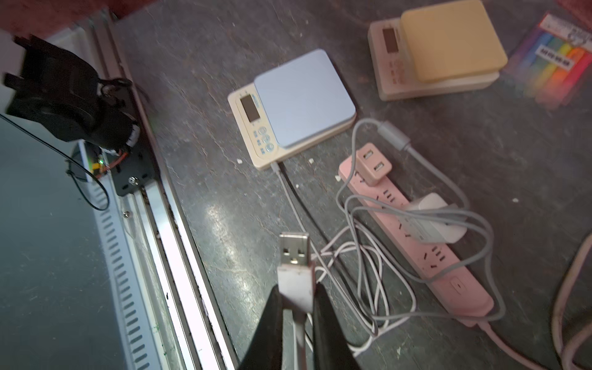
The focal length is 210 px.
(1) Is the spot at pixel x=166, y=15 or is the spot at pixel x=444, y=164 the farther one from the camera? Answer in a sentence.
Solution: In terms of distance to the camera, between the spot at pixel x=166, y=15 and the spot at pixel x=444, y=164 the larger belongs to the spot at pixel x=166, y=15.
(2) Give me the depth of the spot at pixel x=117, y=37. Answer in a sentence.
Solution: Measured from the camera, the spot at pixel x=117, y=37 is 42.5 cm away.
(3) Guess how far the spot at pixel x=496, y=219 is from the lens. Answer in a sentence.
Solution: The distance between the lens and the spot at pixel x=496, y=219 is 28.3 cm.
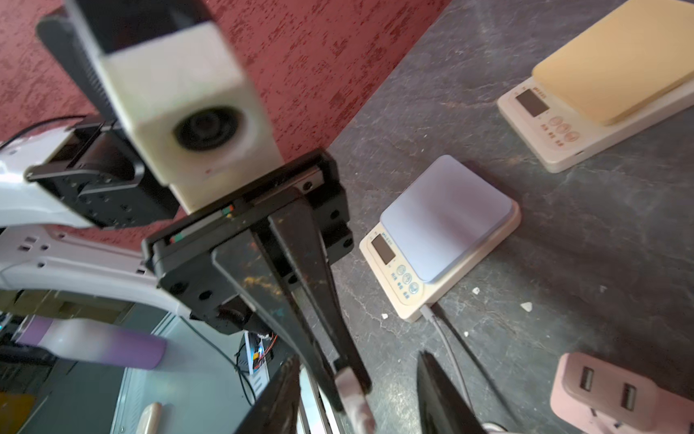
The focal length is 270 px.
(4) Is the spot at pixel x=469, y=132 or is the spot at pixel x=604, y=88 the farther one from the camera? Answer in a sentence.
Solution: In terms of distance to the camera, between the spot at pixel x=469, y=132 and the spot at pixel x=604, y=88 the larger belongs to the spot at pixel x=469, y=132.
(5) Give me the depth of the spot at pixel x=218, y=109. Answer in a sentence.
Solution: Measured from the camera, the spot at pixel x=218, y=109 is 7.4 cm away.
(6) Guess how far the spot at pixel x=589, y=223 is from the lens. Answer in a sentence.
Solution: The distance between the lens and the spot at pixel x=589, y=223 is 25.6 cm.
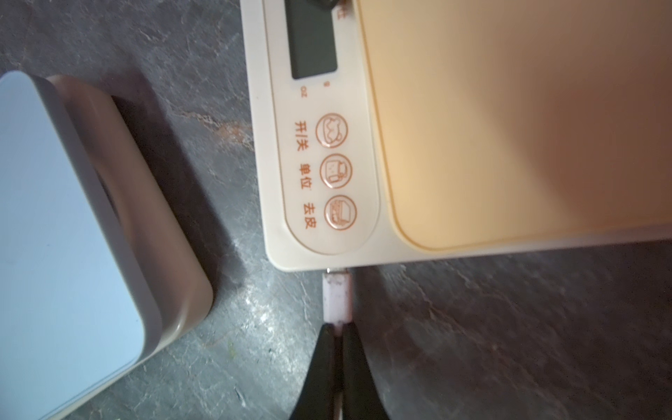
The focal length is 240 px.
(7) Is the spot at pixel x=440, y=319 or is the spot at pixel x=473, y=244 the farther one from the camera? Answer in a sentence.
Solution: In terms of distance to the camera, between the spot at pixel x=440, y=319 and the spot at pixel x=473, y=244 the larger belongs to the spot at pixel x=440, y=319.
(8) Give me the depth of the spot at pixel x=491, y=75. Answer in a sentence.
Solution: Measured from the camera, the spot at pixel x=491, y=75 is 7.0 cm away.
(9) Guess how far the spot at pixel x=557, y=328 is from the lens. Answer in a sentence.
Solution: The distance between the lens and the spot at pixel x=557, y=328 is 9.4 cm.
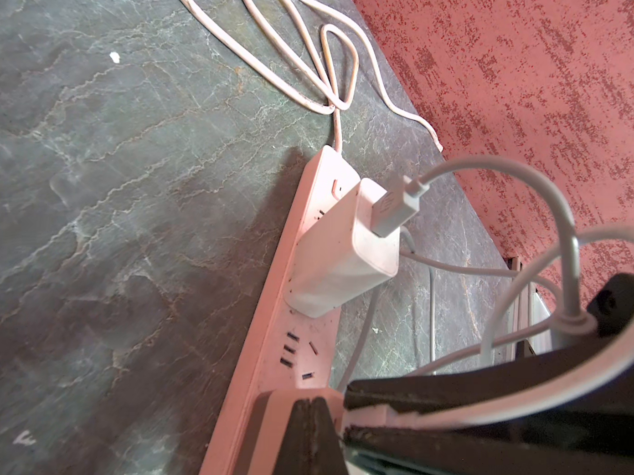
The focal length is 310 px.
(10) Is the spot at pixel x=221, y=445 or is the spot at pixel x=390, y=353 the farther one from the camera? Answer in a sentence.
Solution: In terms of distance to the camera, between the spot at pixel x=221, y=445 and the spot at pixel x=390, y=353 the larger belongs to the spot at pixel x=390, y=353.
(11) Give me the depth of the spot at pixel x=577, y=425. Answer in a sentence.
Solution: Measured from the camera, the spot at pixel x=577, y=425 is 7.7 cm away.
(12) Guess how far the spot at pixel x=243, y=453 is from the lens. Answer in a sentence.
Solution: The distance between the lens and the spot at pixel x=243, y=453 is 11.7 cm.
